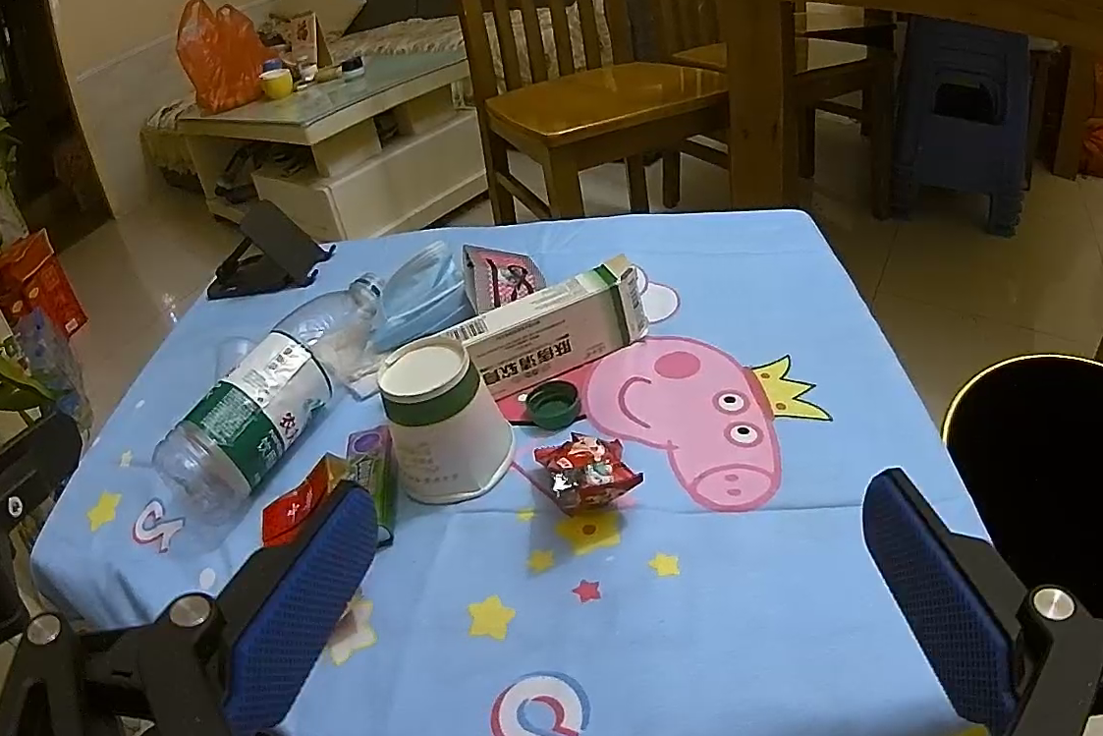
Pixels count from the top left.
1. Report the point-to-point distance between the long carton near (560, 318) and the black round bin near (1090, 490).
18.4 in
2. Could you estimate how far the red candy wrapper is from the camera?
11.0 in
3. closer one? the upside-down paper cup / the blue face mask
The upside-down paper cup
4. how wide the red candy wrapper is?
1.7 in
5. Which is the more distant of the green cap and the blue cartoon cloth?
The green cap
6. Longest side of the upside-down paper cup — how long?
3.6 in
